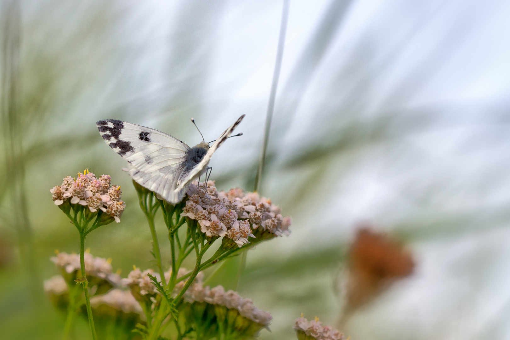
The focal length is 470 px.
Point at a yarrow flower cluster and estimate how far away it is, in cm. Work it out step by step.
Location: (232, 213)
Opposite edges: (185, 203), (289, 225)
Apparent size = √((289 - 185)² + (225 - 203)²) = 106 px
True size ≈ 2.8 cm
Distance from the camera = focal length × true size / apparent size = 470 × 2.8 / 106 = 12.4 cm
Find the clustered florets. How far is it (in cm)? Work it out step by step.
Location: (198, 293)
Opposite edges: (128, 275), (270, 314)
Apparent size = √((270 - 128)² + (314 - 275)²) = 147 px
True size ≈ 4.0 cm
Distance from the camera = focal length × true size / apparent size = 470 × 4.0 / 147 = 12.8 cm
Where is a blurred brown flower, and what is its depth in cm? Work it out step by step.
Location: (373, 267)
Opposite edges: (342, 318), (392, 239)
Apparent size = √((392 - 342)² + (318 - 239)²) = 93 px
True size ≈ 3.3 cm
Distance from the camera = focal length × true size / apparent size = 470 × 3.3 / 93 = 16.7 cm
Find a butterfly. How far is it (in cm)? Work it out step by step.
Location: (160, 156)
Opposite edges: (101, 135), (206, 167)
Apparent size = √((206 - 101)² + (167 - 135)²) = 110 px
True size ≈ 3.0 cm
Distance from the camera = focal length × true size / apparent size = 470 × 3.0 / 110 = 12.8 cm
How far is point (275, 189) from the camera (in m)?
0.228
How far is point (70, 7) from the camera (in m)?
0.199
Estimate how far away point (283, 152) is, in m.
0.199
